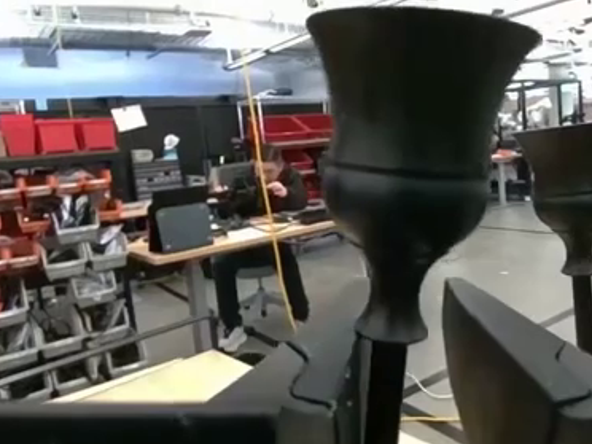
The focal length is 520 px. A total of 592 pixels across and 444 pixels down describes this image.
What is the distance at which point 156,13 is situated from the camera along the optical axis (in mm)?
4862

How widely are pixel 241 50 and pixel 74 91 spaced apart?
159.1 centimetres

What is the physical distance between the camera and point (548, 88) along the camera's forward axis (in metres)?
4.885

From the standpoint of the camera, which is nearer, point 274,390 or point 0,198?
point 274,390

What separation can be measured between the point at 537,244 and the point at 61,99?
15.220 ft

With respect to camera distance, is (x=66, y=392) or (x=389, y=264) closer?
(x=389, y=264)

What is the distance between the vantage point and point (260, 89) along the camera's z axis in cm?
535.0

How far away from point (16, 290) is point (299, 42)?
158.82 inches

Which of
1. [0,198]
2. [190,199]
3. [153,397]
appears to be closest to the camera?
[153,397]

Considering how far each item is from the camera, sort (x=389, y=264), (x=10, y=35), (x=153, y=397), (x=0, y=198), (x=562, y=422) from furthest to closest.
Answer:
(x=10, y=35) → (x=0, y=198) → (x=153, y=397) → (x=389, y=264) → (x=562, y=422)

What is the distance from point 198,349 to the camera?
108.12 inches

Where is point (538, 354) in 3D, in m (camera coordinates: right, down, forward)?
(0.033, 0.018, 0.067)

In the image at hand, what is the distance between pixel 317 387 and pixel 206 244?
7.413ft

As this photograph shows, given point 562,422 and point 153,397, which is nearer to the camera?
point 562,422

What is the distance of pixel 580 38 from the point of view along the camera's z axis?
4.721 m

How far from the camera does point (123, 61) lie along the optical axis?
5096 mm

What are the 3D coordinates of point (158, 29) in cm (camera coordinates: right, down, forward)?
(-126.4, -179.4, 489.0)

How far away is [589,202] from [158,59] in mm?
5462

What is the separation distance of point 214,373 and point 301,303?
9.278 ft

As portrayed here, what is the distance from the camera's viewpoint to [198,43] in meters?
5.177

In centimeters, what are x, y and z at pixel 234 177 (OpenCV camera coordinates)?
(-34.6, -26.2, 304.6)

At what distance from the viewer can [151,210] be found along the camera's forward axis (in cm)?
219.8

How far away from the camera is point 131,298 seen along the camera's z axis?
91.21 inches
